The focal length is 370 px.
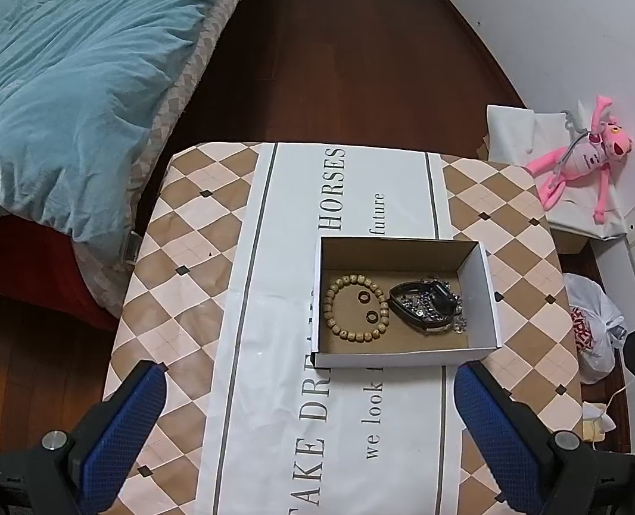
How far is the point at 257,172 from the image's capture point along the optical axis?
19.69 inches

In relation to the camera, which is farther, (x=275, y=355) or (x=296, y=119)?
(x=296, y=119)

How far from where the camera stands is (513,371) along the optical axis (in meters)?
0.367

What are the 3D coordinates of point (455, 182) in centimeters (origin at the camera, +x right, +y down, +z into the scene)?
(20.2, -10.9, 49.8)

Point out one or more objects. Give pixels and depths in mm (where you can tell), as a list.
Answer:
- wooden bead bracelet (358, 307)
- blue duvet (37, 91): 369 mm
- black band (415, 310)
- table (198, 247): 441 mm
- shallow cardboard box (483, 295): 352 mm

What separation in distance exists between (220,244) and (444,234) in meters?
0.285

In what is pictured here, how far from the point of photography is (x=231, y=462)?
0.322 metres

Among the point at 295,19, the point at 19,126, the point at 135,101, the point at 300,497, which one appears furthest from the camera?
the point at 295,19

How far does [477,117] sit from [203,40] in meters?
1.044

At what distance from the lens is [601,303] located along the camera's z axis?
69.6 centimetres

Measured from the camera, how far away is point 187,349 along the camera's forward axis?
37.8 centimetres

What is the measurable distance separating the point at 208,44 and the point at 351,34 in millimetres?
1070

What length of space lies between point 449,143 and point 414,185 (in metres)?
0.819

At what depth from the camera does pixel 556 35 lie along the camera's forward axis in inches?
34.15

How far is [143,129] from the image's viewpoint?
499 mm

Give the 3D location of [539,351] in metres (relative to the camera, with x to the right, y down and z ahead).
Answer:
(0.271, 0.114, 0.377)

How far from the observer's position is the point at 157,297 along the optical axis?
1.337ft

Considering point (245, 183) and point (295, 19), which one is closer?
point (245, 183)
